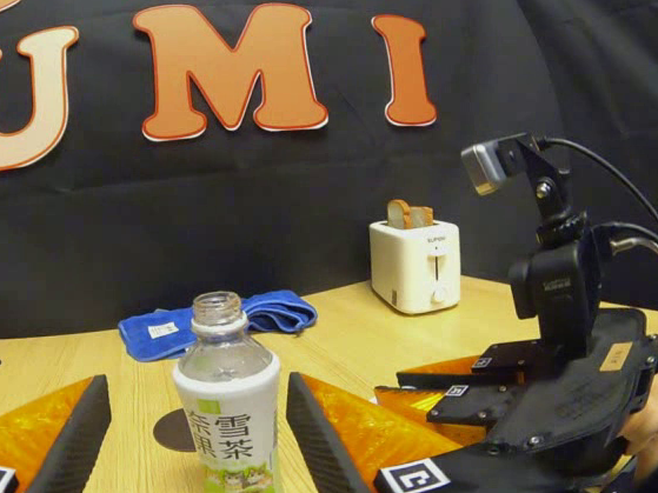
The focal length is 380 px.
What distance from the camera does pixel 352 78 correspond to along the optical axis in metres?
0.750

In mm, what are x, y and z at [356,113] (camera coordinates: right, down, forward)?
(74, -317, 770)

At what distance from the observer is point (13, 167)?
0.472m

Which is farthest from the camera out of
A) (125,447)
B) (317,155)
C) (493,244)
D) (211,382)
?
(493,244)

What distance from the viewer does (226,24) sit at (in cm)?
60.6

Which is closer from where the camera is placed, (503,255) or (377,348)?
(377,348)

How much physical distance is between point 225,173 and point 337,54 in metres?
0.392

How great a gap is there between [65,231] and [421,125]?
801 millimetres

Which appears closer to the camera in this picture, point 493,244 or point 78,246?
point 78,246

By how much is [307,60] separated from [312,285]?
0.534 metres

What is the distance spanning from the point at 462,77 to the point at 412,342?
759mm

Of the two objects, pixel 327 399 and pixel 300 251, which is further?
pixel 300 251

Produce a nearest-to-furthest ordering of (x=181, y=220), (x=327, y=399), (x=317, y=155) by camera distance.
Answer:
1. (x=327, y=399)
2. (x=181, y=220)
3. (x=317, y=155)

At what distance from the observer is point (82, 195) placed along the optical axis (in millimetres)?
540

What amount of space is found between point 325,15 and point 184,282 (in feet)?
2.351

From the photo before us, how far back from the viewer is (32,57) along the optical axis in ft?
1.497

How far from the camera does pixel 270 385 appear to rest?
0.183 m

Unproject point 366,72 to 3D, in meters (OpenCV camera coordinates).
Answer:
(0.113, -0.430, 0.767)

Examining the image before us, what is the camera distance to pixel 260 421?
7.19 inches

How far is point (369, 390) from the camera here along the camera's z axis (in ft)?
1.308

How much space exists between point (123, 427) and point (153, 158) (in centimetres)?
49.7

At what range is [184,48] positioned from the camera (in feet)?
1.875

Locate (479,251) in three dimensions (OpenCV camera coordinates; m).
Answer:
(0.403, 0.020, 0.937)
